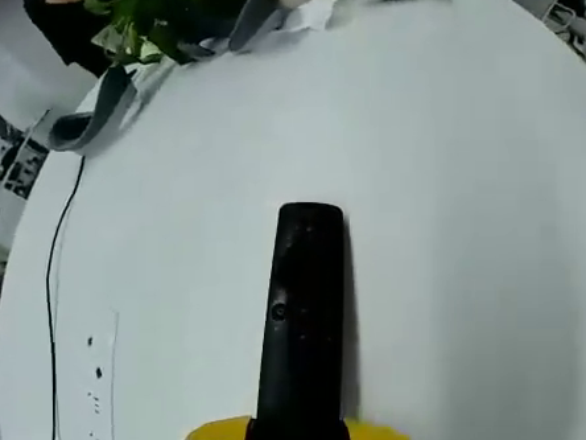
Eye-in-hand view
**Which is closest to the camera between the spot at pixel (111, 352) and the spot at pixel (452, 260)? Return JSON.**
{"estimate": "spot at pixel (452, 260)"}

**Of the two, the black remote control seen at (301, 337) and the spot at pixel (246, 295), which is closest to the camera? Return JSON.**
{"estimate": "black remote control seen at (301, 337)"}

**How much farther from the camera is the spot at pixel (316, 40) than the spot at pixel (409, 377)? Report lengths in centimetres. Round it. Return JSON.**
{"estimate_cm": 17}

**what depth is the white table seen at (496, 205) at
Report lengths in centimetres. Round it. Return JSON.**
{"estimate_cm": 14}

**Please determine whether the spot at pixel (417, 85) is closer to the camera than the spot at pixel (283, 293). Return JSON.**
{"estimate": false}

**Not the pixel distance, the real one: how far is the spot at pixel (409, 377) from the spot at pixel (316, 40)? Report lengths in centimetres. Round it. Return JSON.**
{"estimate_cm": 35}

